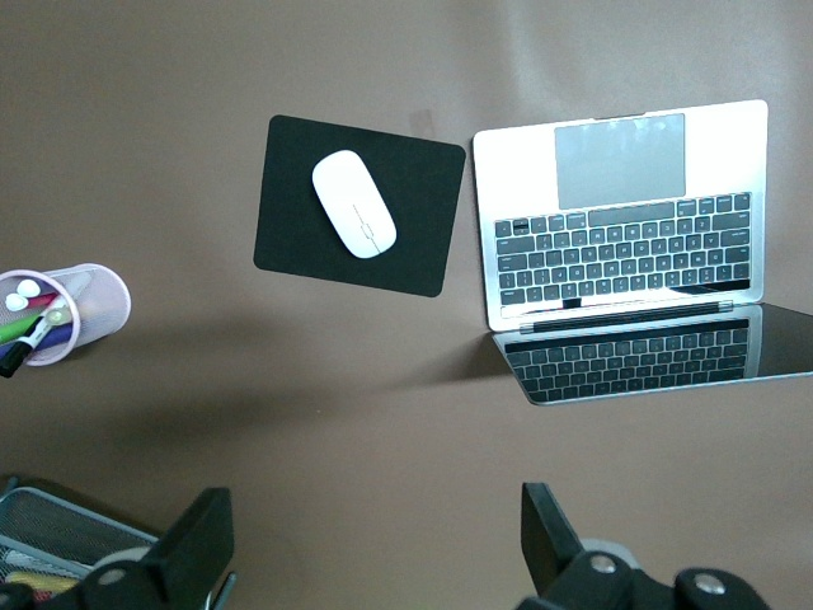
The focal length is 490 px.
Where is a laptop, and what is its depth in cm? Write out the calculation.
Location: (623, 223)
Endpoints: (484, 270), (763, 239)
Apparent span = sqrt((763 - 484)**2 + (270 - 239)**2) = 281 px
Actual span ~ 30.0 cm
Distance = focal length * actual span / apparent span = 490 * 30.0 / 281 = 52.3 cm
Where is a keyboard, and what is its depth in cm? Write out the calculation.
Location: (687, 242)
Endpoints: (496, 264), (750, 236)
Apparent span = sqrt((750 - 496)**2 + (264 - 236)**2) = 256 px
Actual span ~ 27.3 cm
Distance = focal length * actual span / apparent span = 490 * 27.3 / 256 = 52.3 cm
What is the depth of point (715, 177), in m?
0.509
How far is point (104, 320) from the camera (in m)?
0.506
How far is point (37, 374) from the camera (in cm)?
55.5
